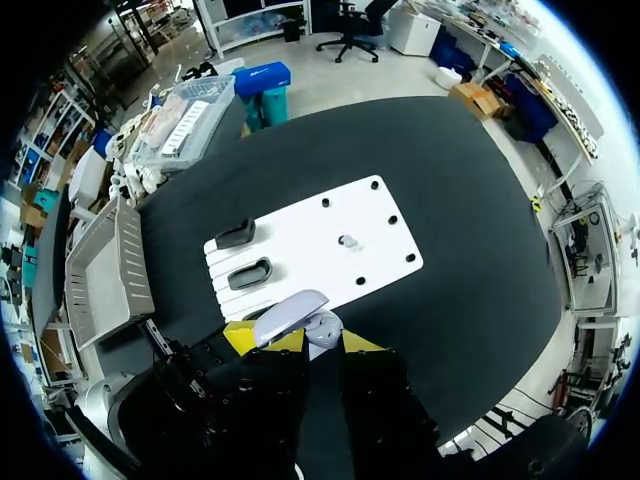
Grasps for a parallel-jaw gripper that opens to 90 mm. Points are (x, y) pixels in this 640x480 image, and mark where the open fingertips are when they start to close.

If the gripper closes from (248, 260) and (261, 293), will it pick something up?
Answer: Yes

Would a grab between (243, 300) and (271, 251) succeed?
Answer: Yes

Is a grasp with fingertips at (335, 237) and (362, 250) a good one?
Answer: Yes

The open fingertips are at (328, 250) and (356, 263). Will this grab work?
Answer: No

